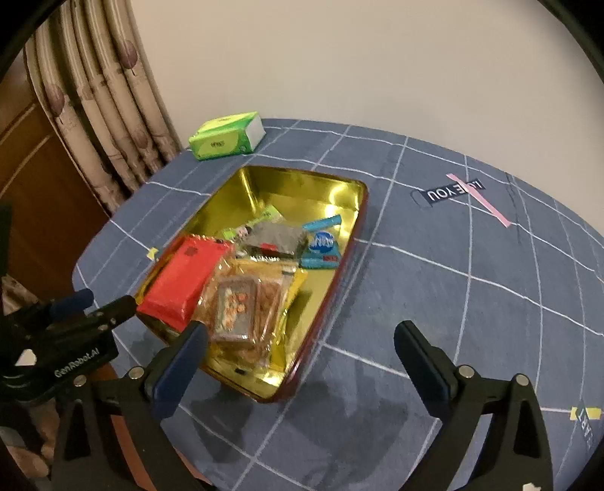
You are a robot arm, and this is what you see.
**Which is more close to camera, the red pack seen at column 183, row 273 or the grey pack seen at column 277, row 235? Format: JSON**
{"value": "red pack"}

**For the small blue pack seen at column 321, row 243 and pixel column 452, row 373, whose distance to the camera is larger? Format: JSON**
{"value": "small blue pack seen at column 321, row 243"}

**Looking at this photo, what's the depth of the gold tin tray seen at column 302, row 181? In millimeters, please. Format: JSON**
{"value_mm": 285}

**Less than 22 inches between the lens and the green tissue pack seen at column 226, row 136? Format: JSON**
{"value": true}

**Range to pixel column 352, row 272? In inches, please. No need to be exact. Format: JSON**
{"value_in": 9}

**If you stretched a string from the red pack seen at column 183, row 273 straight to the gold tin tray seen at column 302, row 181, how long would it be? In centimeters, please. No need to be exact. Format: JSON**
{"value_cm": 18}

